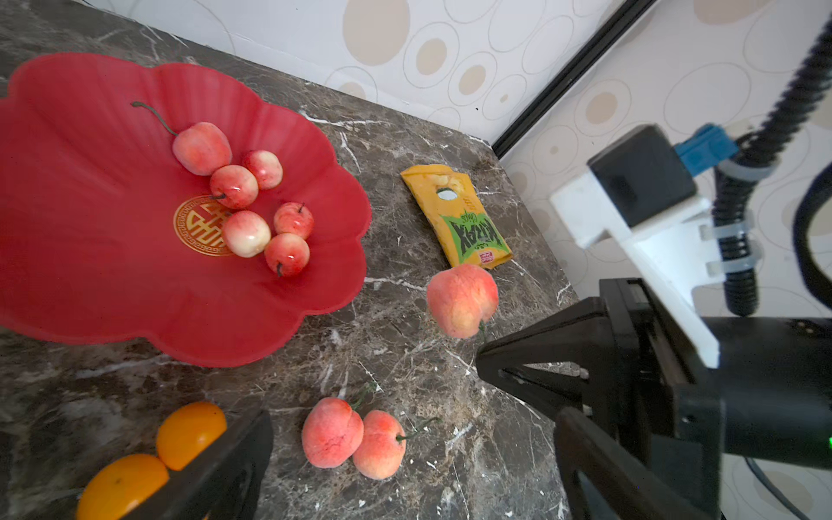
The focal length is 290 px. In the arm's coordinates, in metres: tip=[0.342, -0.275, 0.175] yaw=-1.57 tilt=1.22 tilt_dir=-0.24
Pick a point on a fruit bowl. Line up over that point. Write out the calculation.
Fruit bowl: at (113, 278)
Going straight down, the gripper lands at: (283, 469)
Gap right in the image ≈ -0.138 m
Gap up in the image ≈ 0.091 m
Image right, in the arm's axes = (cos(yaw), sin(yaw)) = (cos(-1.57), sin(-1.57)) = (0.001, -1.000)
Image up, in the arm's axes = (-sin(yaw), cos(yaw)) = (1.000, 0.001)
Move = gap right × image right + gap up × image up = -0.138 × (0.001, -1.000) + 0.091 × (1.000, 0.001) = (0.091, 0.138) m
New position = tip + move = (0.342, -0.275) + (0.091, 0.138) = (0.433, -0.137) m
Distance to move = √(0.091² + 0.138²) = 0.165 m
Already lined up (within 0.02 m)? 0.165 ≥ 0.02, so no
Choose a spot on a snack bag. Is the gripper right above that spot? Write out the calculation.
Snack bag: at (459, 225)
Going straight down, the gripper lands at: (283, 469)
Gap right in the image ≈ 0.173 m
Gap up in the image ≈ 0.289 m
Image right, in the arm's axes = (cos(yaw), sin(yaw)) = (cos(-1.57), sin(-1.57)) = (0.001, -1.000)
Image up, in the arm's axes = (-sin(yaw), cos(yaw)) = (1.000, 0.001)
Move = gap right × image right + gap up × image up = 0.173 × (0.001, -1.000) + 0.289 × (1.000, 0.001) = (0.289, -0.173) m
New position = tip + move = (0.342, -0.275) + (0.289, -0.173) = (0.631, -0.448) m
Distance to move = √(0.289² + (-0.173)²) = 0.337 m
Lined up (within 0.02 m)? 0.337 ≥ 0.02, so no
